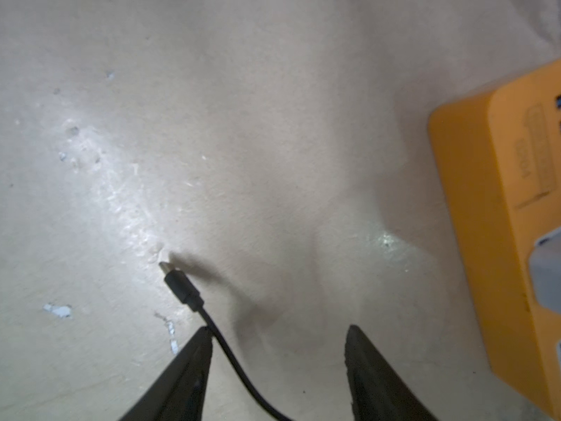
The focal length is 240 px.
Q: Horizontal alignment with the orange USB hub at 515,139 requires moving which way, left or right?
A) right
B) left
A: A
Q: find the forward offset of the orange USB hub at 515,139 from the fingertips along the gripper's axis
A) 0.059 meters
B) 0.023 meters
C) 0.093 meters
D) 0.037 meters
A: D
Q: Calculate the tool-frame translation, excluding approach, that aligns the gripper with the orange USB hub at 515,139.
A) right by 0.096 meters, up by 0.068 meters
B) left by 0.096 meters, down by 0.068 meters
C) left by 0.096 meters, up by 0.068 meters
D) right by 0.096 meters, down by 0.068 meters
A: A
